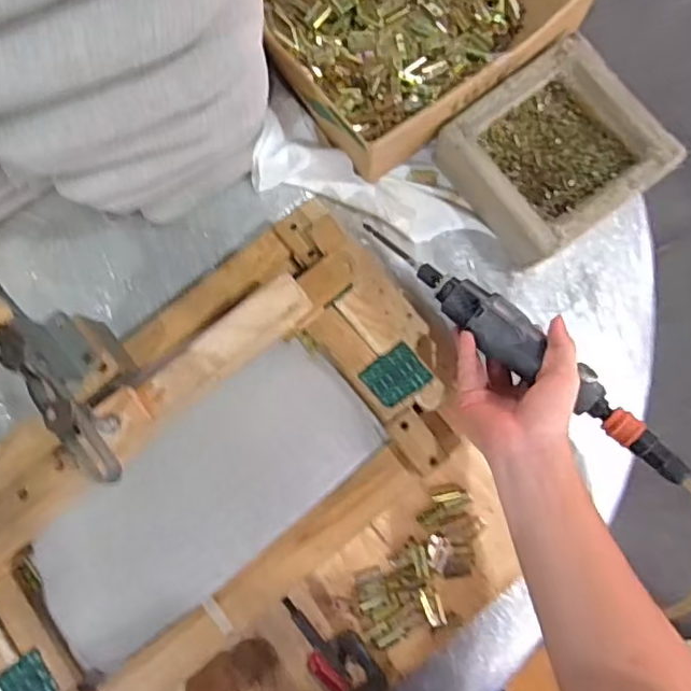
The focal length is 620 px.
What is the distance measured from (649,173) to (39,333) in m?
0.59

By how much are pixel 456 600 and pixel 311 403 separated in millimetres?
240

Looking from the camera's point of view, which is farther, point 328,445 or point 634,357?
point 634,357

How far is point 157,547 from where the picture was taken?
1.916 ft

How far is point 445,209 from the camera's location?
2.185 feet

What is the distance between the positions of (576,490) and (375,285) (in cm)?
28.1

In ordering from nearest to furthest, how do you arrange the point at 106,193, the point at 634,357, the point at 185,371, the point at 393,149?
the point at 106,193 < the point at 185,371 < the point at 393,149 < the point at 634,357

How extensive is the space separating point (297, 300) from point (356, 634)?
13.32 inches

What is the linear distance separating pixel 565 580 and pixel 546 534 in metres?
0.03

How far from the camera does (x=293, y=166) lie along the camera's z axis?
0.65 meters

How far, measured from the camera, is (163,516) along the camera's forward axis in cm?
58.0

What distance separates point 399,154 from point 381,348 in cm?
19.5

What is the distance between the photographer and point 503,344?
23.20 inches

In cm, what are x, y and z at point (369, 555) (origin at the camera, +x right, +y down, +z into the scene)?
(2.2, 20.9, 63.4)

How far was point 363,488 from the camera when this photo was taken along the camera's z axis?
60.5 centimetres

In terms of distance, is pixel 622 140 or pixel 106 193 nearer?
pixel 106 193

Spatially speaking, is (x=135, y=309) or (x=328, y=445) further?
(x=135, y=309)

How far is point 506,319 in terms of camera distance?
0.59 meters

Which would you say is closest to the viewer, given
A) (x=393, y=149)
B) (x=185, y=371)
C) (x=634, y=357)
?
(x=185, y=371)

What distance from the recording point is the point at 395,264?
26.18 inches

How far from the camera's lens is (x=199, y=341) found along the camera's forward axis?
0.54m

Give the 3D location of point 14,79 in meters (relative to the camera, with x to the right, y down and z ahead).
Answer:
(-0.178, -0.144, 0.311)

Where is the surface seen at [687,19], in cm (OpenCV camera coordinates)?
(95.1, -91.6, 175.7)
